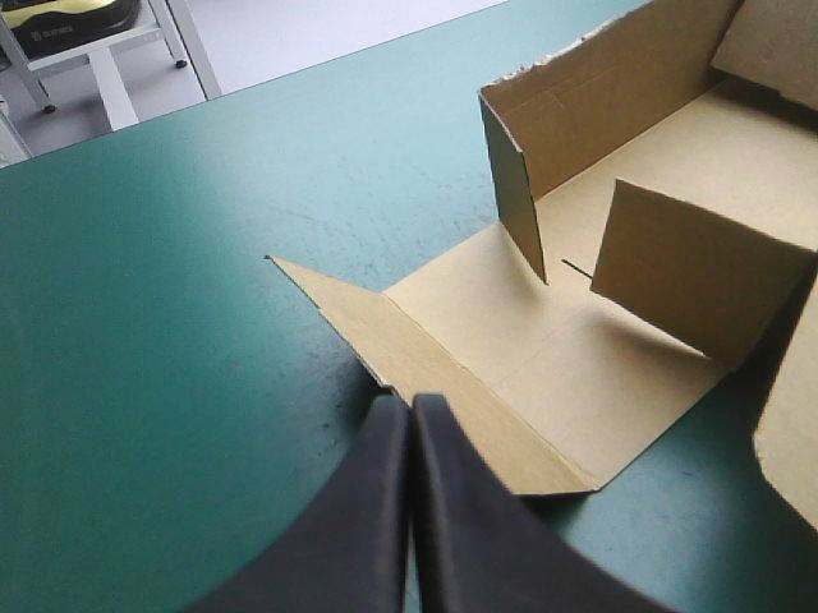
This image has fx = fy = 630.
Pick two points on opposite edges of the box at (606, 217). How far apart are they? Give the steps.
Physical size ≈ 20.6 cm
Edges: (497, 82), (730, 370)
Size in pixels = √((730 - 497)² + (370 - 82)²) = 370 px
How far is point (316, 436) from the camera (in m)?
0.339
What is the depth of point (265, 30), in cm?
278.5
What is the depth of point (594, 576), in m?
0.064
